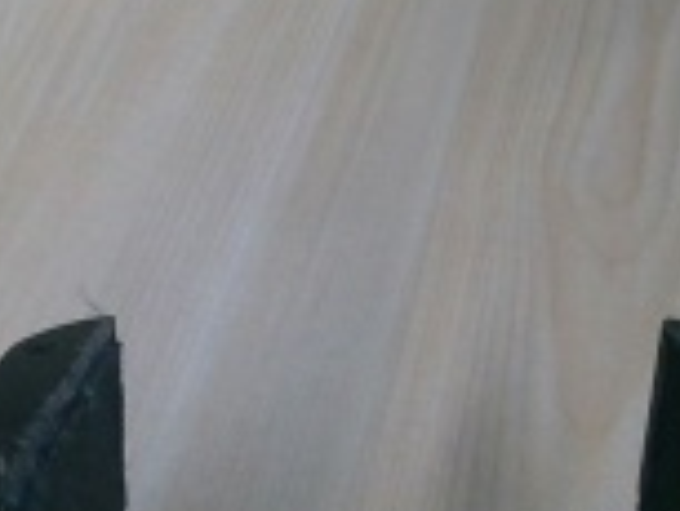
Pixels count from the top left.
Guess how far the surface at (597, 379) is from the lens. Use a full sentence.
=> Seen from the camera, the surface at (597, 379) lies at a depth of 17.0 centimetres.
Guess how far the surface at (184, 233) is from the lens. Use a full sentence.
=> Seen from the camera, the surface at (184, 233) lies at a depth of 19.5 centimetres.
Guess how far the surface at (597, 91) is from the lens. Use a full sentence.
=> Seen from the camera, the surface at (597, 91) lies at a depth of 21.3 centimetres.
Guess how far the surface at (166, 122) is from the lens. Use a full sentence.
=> Seen from the camera, the surface at (166, 122) lies at a depth of 21.5 centimetres.
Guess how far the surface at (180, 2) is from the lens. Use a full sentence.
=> Seen from the camera, the surface at (180, 2) lies at a depth of 23.9 centimetres.
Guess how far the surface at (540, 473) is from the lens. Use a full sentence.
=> Seen from the camera, the surface at (540, 473) lies at a depth of 16.0 centimetres.
